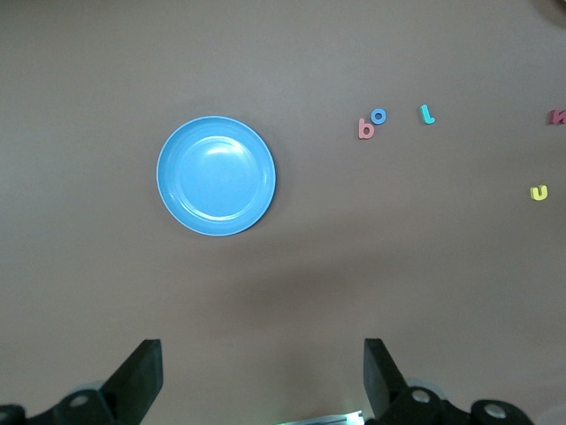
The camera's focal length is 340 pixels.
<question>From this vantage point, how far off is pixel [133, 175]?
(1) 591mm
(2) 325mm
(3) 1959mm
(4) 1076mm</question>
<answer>1</answer>
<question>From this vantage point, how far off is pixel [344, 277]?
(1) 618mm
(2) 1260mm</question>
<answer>1</answer>
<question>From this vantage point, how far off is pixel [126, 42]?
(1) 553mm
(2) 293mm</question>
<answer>1</answer>
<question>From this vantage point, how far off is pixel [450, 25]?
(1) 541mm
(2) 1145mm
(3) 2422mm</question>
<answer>1</answer>
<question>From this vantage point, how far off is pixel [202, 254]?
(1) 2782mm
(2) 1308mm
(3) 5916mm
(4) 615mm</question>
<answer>4</answer>
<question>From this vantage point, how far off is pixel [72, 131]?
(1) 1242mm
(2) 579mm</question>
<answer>2</answer>
